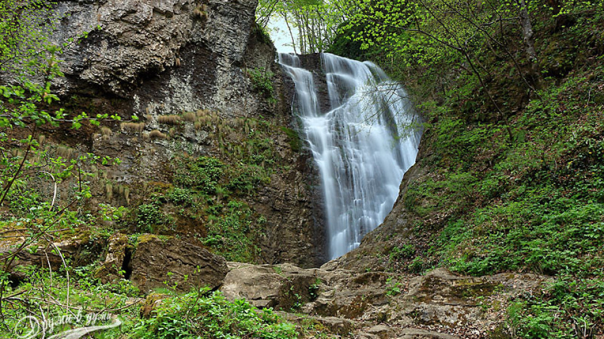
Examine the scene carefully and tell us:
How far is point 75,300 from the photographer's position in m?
4.12

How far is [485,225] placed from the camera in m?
6.89

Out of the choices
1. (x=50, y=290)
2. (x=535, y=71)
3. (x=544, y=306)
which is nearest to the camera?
(x=50, y=290)

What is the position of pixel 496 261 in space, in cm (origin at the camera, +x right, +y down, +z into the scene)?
(361, 171, 582)

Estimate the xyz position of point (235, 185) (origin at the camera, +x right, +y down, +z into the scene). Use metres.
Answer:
(-2.72, 0.66, 12.88)

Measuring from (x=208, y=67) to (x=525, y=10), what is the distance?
41.6 feet

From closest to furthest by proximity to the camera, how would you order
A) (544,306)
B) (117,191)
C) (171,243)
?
(544,306) < (171,243) < (117,191)

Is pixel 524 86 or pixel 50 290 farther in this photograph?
pixel 524 86

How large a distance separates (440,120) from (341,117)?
280 inches

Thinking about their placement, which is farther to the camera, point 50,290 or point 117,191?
point 117,191

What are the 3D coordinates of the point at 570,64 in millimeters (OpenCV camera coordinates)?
(7426, -2910, 8664)

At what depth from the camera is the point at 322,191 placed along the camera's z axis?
554 inches

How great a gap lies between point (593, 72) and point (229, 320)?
9.92 m

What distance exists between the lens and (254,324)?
11.1 ft

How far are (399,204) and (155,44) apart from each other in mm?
11810

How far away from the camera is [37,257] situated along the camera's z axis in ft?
18.3

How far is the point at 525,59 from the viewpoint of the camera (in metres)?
10.2

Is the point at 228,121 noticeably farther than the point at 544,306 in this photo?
Yes

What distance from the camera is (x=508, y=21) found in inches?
442

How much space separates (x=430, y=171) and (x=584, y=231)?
18.3 feet

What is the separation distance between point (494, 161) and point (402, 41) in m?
4.99

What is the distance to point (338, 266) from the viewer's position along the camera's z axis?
32.8 ft

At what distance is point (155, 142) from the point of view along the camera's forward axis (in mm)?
12766
